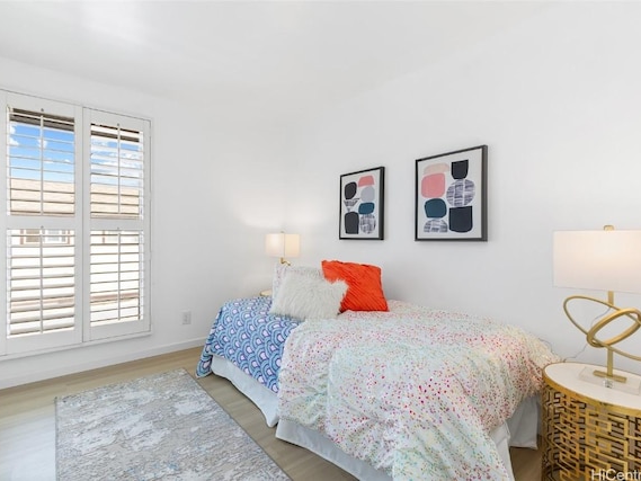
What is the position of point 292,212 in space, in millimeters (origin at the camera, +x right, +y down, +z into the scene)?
(-339, -340, 4093)

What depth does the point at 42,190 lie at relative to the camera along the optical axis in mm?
2657

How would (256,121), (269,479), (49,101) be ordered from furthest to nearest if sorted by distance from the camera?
(256,121)
(49,101)
(269,479)

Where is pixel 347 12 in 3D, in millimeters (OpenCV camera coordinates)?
(165, -1381, 2054)

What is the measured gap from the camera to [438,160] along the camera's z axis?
8.54 ft

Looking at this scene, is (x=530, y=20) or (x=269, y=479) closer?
(x=269, y=479)

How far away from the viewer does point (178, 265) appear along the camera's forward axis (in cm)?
338

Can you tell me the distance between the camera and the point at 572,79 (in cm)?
197

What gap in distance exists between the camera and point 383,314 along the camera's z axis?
2.36m

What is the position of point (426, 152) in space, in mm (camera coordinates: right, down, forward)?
(858, -711, 2735)

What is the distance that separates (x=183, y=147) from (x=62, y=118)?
96 centimetres

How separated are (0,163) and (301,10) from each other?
95.9 inches

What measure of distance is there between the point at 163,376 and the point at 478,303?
8.23ft

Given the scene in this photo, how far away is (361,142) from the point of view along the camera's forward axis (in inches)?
129

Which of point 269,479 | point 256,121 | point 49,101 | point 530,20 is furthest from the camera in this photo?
point 256,121

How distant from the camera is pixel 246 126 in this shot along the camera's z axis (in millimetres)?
3830

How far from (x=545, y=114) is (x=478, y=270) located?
1.08 metres

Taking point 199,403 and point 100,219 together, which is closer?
point 199,403

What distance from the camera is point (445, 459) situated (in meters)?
1.25

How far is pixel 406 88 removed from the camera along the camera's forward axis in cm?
287

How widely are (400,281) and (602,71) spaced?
188 centimetres

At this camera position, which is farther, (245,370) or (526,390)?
(245,370)

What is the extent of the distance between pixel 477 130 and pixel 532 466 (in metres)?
2.07
